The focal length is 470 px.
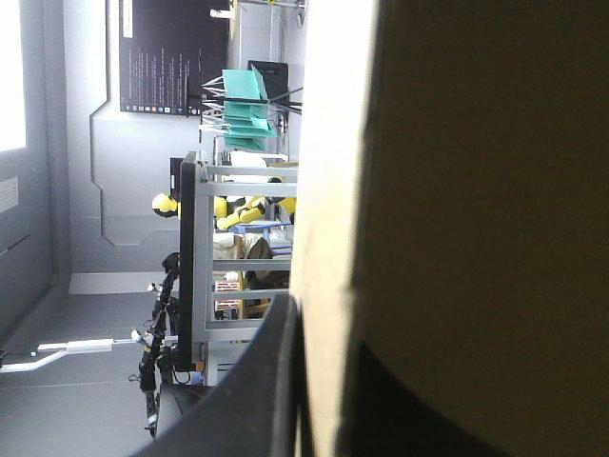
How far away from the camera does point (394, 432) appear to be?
63 mm

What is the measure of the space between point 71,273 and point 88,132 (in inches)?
68.65

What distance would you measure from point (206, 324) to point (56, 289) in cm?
461.5

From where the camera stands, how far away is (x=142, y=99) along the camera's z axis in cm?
527.7

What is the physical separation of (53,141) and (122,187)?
86.8 cm

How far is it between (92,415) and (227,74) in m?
2.73

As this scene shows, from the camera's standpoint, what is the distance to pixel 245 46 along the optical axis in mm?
5245

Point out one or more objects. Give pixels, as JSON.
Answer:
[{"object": "brown board", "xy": [476, 190]}]

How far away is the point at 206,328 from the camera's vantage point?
5.920 ft

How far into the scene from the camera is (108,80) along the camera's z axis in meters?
5.23

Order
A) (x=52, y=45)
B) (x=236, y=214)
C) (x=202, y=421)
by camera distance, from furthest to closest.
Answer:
(x=52, y=45) > (x=236, y=214) > (x=202, y=421)

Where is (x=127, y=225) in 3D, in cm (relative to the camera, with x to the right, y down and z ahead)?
(-207.3, 24.2, 567.1)

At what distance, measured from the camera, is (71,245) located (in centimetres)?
568.4

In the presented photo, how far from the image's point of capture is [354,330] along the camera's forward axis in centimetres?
9.4

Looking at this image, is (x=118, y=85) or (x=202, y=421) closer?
(x=202, y=421)

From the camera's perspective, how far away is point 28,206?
491.0 centimetres

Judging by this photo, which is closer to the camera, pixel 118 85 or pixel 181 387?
pixel 181 387

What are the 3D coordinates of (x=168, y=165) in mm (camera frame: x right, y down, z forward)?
(-1543, -467, 5518)
